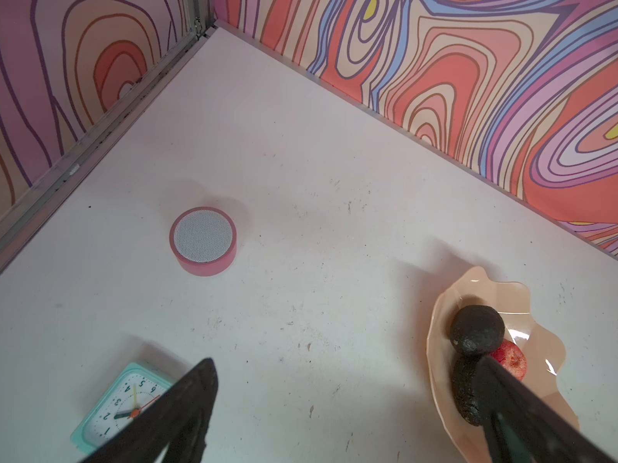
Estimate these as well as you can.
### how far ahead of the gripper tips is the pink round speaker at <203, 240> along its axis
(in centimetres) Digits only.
17.2

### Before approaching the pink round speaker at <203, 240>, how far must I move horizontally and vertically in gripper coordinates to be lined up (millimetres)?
left by 140; down by 42

